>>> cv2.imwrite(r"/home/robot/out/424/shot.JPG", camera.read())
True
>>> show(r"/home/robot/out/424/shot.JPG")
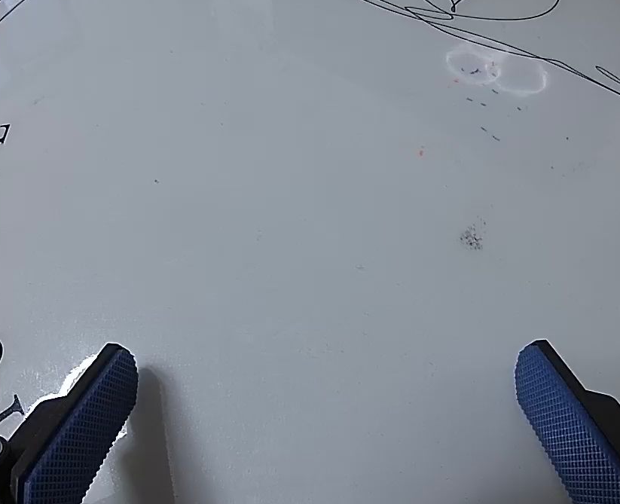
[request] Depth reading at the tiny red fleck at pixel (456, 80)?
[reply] About 6.9 inches
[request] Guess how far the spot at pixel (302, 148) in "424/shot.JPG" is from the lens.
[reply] About 6.2 inches
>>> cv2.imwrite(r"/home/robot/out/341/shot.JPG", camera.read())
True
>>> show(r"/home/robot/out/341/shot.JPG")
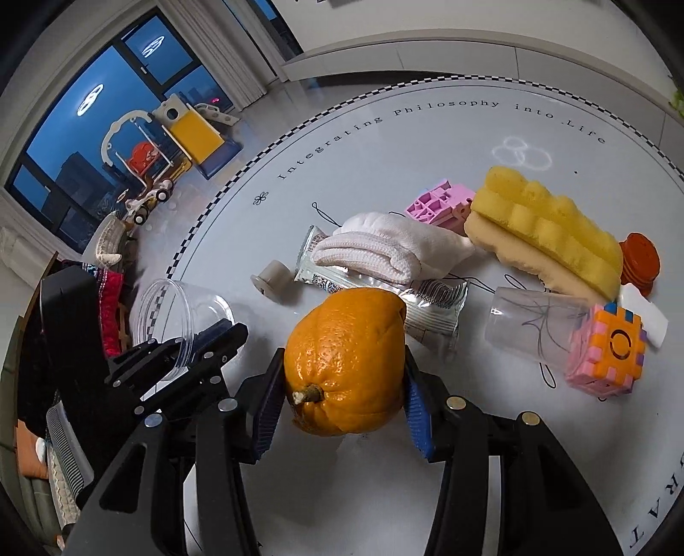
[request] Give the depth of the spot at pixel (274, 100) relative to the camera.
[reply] About 85.6 inches
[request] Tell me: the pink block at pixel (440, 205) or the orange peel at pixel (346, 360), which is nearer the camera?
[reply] The orange peel
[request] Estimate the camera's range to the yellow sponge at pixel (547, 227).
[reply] About 4.1 inches
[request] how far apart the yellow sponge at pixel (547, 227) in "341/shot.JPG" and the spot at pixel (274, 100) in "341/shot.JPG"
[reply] About 116.4 inches
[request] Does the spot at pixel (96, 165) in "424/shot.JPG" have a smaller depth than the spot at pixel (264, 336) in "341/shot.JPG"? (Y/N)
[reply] Y
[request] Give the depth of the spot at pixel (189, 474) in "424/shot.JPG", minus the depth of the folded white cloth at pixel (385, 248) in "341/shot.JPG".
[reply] -0.8 inches
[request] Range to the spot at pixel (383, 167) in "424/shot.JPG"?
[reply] About 6.0 inches
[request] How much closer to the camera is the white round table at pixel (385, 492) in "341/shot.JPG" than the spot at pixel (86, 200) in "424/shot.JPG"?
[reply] 1.3 inches
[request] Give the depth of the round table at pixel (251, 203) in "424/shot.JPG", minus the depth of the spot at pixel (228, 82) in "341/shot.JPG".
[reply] -81.3 inches
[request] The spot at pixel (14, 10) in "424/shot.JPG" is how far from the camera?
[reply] About 9.8 inches
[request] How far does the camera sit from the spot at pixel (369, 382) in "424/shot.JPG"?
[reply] About 4.5 inches
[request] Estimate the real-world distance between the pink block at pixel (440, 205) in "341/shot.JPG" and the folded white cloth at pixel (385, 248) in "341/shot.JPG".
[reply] About 2.6 inches
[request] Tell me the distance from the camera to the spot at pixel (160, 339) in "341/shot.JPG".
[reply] About 10.4 inches
